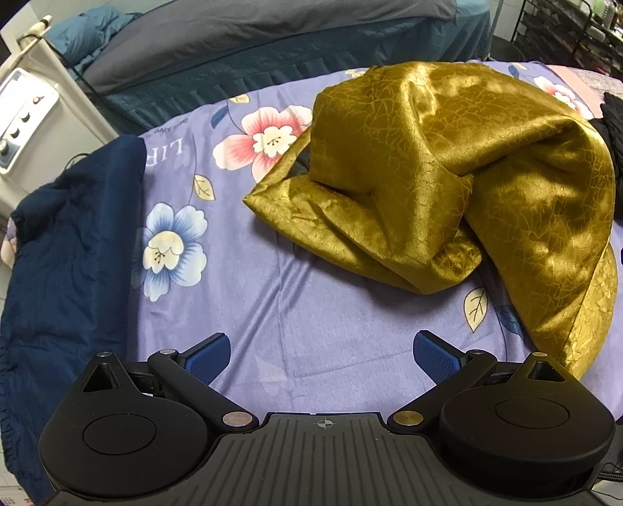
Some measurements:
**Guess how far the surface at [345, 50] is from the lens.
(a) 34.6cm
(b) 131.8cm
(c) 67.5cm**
c

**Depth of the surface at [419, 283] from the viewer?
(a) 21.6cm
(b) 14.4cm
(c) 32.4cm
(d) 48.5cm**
a

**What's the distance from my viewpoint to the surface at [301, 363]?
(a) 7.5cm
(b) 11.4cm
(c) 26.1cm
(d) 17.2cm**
c

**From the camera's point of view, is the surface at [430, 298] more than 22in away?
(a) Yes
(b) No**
b

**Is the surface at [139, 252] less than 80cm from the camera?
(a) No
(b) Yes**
b

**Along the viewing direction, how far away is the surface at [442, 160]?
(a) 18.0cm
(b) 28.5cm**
a

